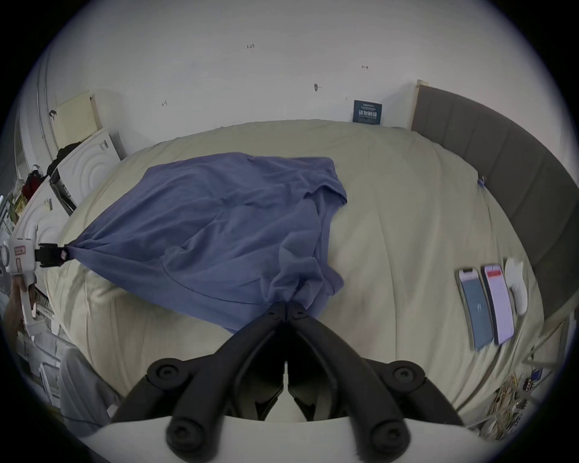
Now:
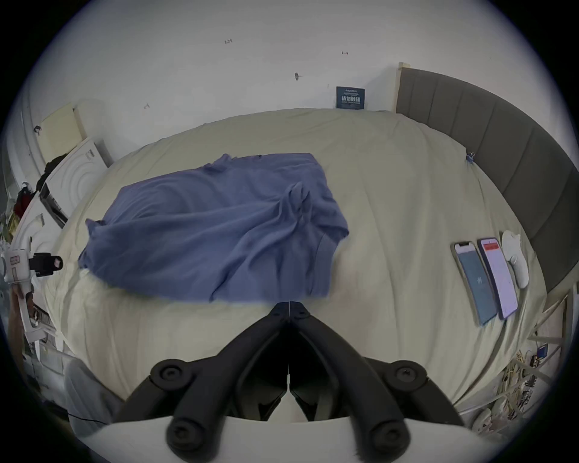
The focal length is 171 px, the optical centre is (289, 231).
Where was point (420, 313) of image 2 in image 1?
[420, 334]
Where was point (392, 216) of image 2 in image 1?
[402, 238]
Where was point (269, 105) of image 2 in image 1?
[287, 113]
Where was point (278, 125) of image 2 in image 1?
[295, 135]
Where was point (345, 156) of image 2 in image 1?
[360, 174]
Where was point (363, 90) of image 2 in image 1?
[380, 106]
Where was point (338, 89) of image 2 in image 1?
[356, 102]
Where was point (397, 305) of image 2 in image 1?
[399, 325]
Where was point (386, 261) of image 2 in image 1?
[392, 282]
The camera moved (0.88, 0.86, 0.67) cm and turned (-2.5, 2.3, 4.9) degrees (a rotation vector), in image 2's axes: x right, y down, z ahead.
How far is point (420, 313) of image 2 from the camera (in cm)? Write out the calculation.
Match in image 1: (420, 334)
Lens distortion: too large to triangulate
Estimated depth ~ 14.9 cm
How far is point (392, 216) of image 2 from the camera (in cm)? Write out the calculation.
Match in image 1: (402, 238)
Lens distortion: too large to triangulate
Estimated depth ~ 23.9 cm
